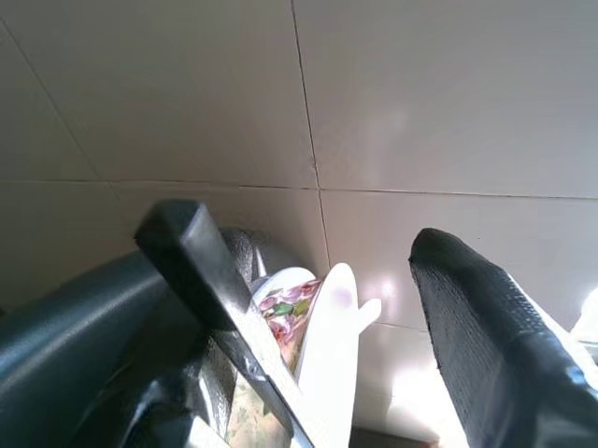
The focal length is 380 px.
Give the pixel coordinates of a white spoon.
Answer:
(332,365)

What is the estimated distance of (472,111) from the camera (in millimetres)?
262

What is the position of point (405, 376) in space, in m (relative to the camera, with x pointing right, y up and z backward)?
(0.167, -0.249, -0.590)

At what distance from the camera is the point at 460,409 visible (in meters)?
0.072

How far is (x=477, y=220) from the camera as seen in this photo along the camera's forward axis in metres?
0.327

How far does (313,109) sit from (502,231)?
194mm

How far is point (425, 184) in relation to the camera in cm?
31.5

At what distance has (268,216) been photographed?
0.398 metres

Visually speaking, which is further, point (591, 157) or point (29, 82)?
point (29, 82)

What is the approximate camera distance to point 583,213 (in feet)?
0.966

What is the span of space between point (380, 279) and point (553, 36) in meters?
0.271

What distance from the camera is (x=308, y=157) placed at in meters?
0.331

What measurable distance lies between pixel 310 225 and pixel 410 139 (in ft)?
0.463

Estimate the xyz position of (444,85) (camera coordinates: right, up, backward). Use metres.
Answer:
(0.099, 0.090, -0.255)

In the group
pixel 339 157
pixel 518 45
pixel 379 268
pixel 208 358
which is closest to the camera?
pixel 208 358

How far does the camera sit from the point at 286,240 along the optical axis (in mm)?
416

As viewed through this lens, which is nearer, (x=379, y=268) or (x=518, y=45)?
(x=518, y=45)

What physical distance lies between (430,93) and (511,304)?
23.2 cm
